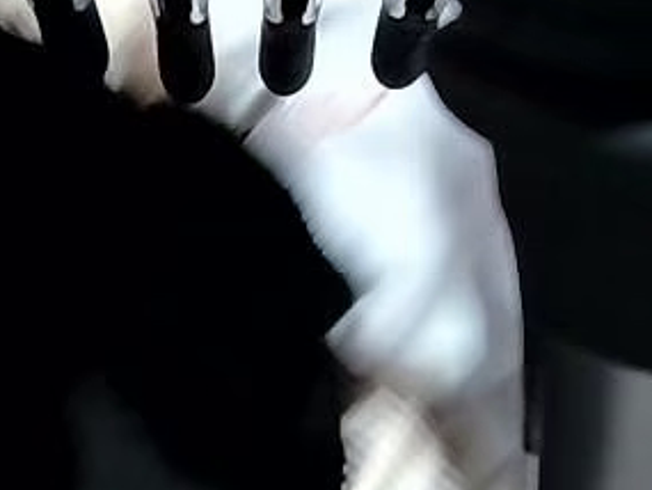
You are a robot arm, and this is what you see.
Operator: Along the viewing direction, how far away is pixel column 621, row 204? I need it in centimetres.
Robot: About 6.4 centimetres from the camera.
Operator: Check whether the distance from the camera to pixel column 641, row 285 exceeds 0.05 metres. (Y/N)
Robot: Y
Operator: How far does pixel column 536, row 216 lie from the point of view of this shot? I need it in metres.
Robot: About 0.071 metres from the camera.
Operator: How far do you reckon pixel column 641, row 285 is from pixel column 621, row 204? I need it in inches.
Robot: My estimate is 0.4 inches.
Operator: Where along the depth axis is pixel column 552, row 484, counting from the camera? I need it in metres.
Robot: Its depth is about 0.095 metres.
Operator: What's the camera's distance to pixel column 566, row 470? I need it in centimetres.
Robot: Roughly 9.1 centimetres.
